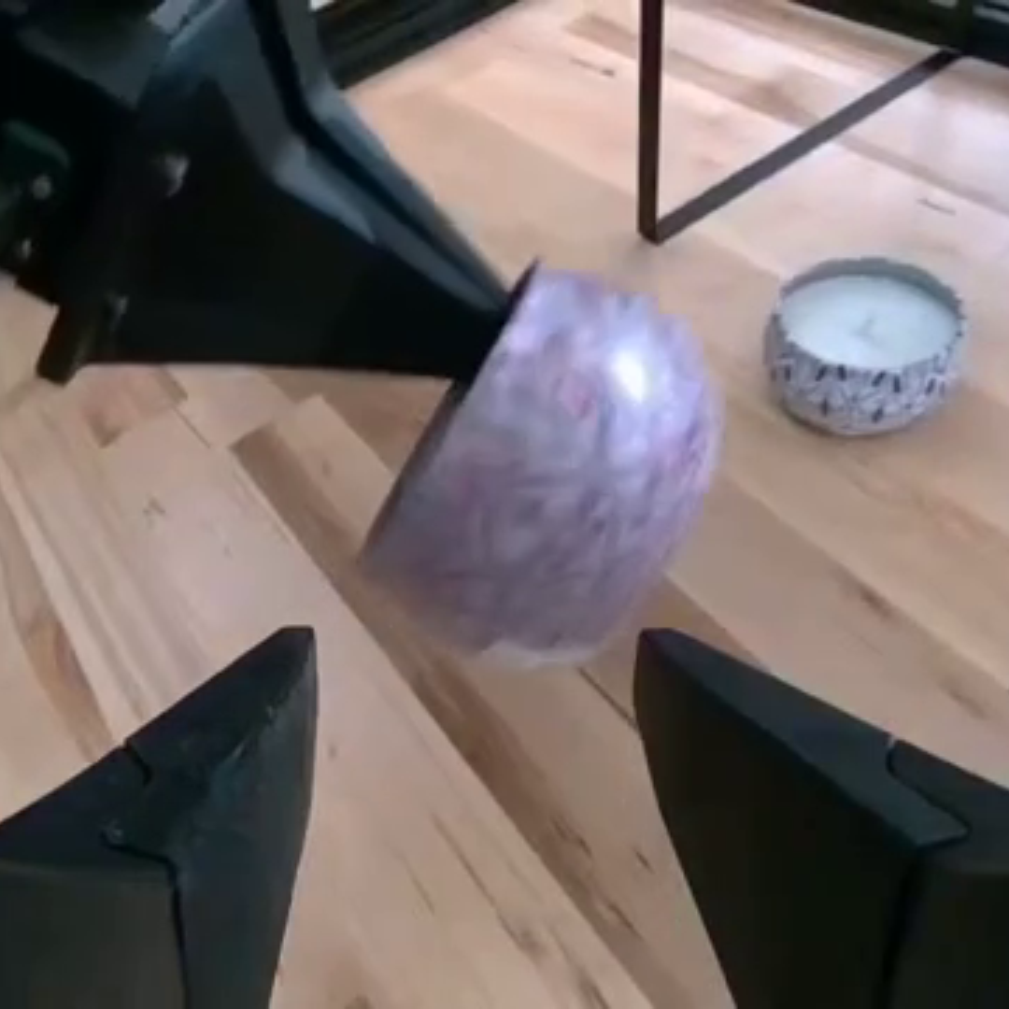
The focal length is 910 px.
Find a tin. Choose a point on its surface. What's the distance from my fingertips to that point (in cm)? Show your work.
Where the fingertips would meet: at (496, 662), depth ≈ 10.9 cm
Tin: at (545, 463), depth ≈ 11.7 cm
Ahead = object depth − fingertip depth = 11.7 − 10.9 = 0.8 cm
Right of the fingertips ≈ 0.7 cm
Down from the fingertips ≈ -2.4 cm
Total distance = √(ahead² + right² + down²) = √(0.8² + 0.7² + (-2.4)²) = 2.6 cm
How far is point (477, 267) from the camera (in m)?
0.160
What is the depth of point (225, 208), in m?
0.134
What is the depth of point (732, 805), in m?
0.082
